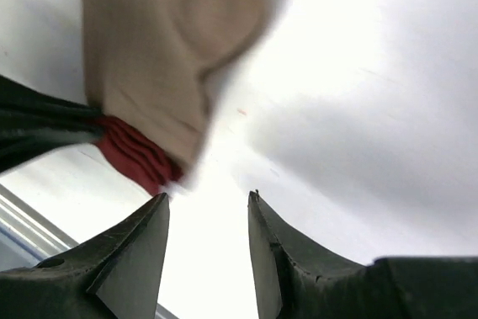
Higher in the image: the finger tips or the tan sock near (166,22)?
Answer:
The tan sock near (166,22).
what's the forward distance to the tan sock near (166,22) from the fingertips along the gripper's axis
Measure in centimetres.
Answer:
7.1 cm.
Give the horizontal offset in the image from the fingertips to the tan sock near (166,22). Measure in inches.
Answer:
0.8 in to the left.
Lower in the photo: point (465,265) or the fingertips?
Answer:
Point (465,265).
